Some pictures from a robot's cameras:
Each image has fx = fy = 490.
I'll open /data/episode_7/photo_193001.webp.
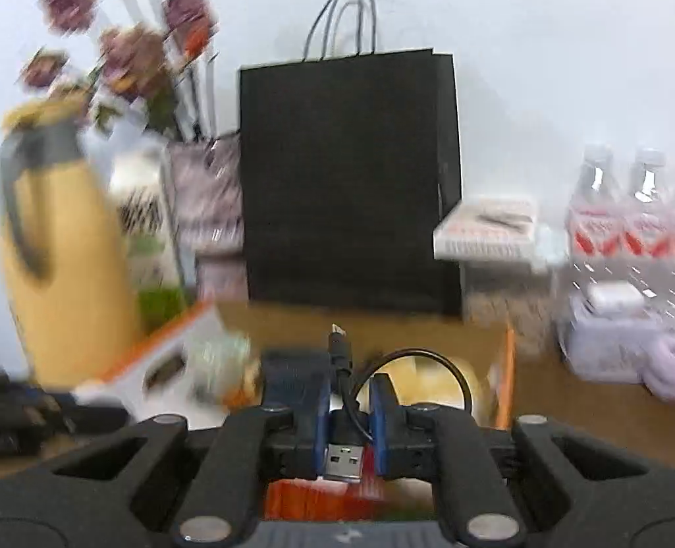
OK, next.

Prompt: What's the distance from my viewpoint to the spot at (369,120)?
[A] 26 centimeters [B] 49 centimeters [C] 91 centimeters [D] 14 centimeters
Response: B

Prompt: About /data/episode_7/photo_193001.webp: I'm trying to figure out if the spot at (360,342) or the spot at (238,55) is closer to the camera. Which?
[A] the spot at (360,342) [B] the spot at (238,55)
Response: A

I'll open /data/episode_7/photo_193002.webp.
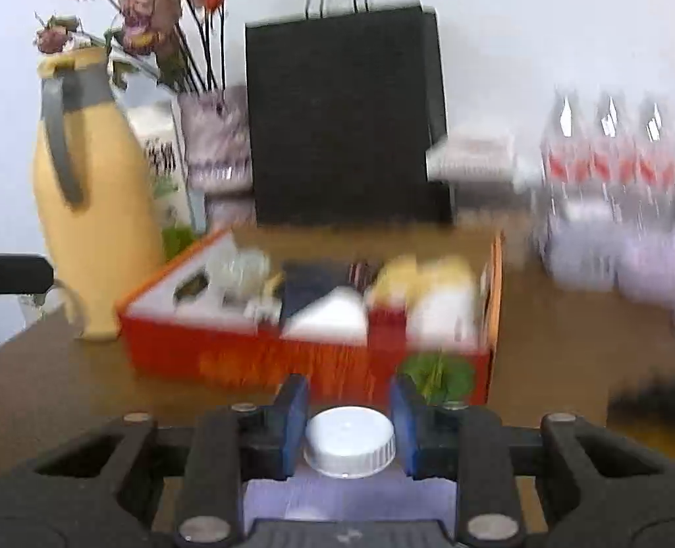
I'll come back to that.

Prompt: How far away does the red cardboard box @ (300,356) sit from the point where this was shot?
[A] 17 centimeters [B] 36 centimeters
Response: B

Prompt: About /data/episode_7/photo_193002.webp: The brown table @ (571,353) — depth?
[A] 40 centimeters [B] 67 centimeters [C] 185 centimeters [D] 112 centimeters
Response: A

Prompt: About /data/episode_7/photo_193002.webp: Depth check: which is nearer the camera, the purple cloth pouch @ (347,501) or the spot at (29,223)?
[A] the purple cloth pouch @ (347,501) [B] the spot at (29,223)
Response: A

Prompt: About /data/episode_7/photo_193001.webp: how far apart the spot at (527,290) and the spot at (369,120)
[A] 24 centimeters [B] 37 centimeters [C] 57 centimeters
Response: A

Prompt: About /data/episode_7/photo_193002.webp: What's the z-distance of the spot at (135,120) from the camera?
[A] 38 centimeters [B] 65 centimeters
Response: B

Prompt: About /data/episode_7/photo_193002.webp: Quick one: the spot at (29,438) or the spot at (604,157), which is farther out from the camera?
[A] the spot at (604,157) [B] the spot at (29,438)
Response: A

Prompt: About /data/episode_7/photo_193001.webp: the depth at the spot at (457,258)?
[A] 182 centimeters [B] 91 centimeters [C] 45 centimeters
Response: C

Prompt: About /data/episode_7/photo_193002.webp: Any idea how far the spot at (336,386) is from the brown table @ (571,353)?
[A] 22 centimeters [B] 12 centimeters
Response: A

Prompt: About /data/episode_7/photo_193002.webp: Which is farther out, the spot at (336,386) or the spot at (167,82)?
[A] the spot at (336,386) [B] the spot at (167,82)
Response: B

